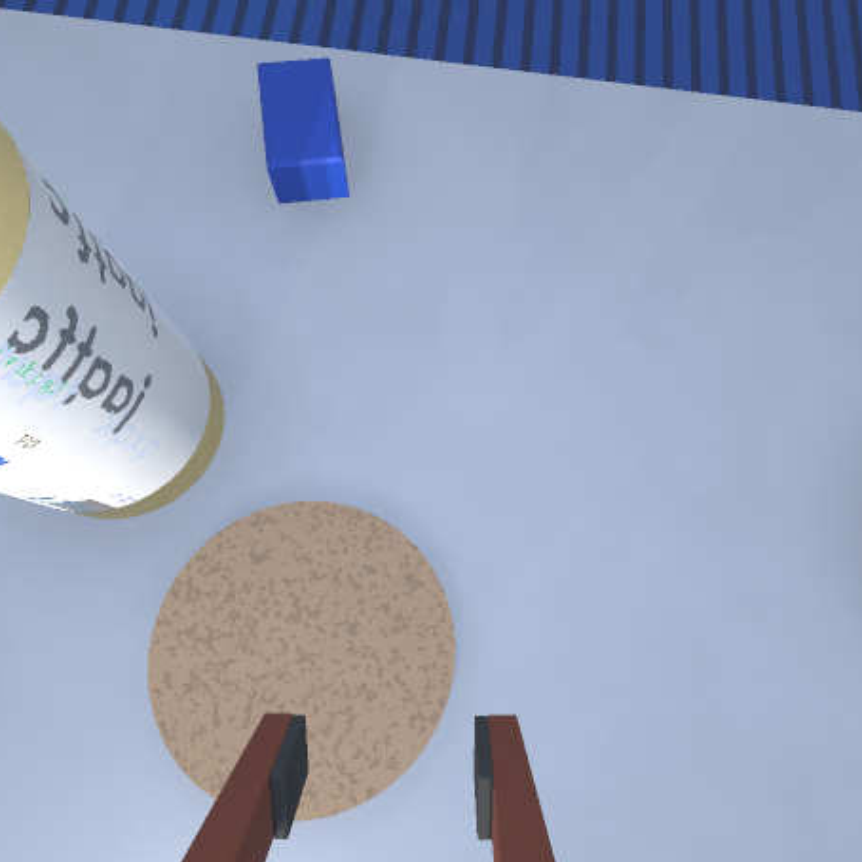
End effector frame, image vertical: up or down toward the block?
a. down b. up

b

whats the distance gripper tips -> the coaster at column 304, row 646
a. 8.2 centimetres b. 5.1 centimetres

a

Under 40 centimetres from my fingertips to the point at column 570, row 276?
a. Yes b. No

a

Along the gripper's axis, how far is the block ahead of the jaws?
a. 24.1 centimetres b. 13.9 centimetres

b

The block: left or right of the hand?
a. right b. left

b

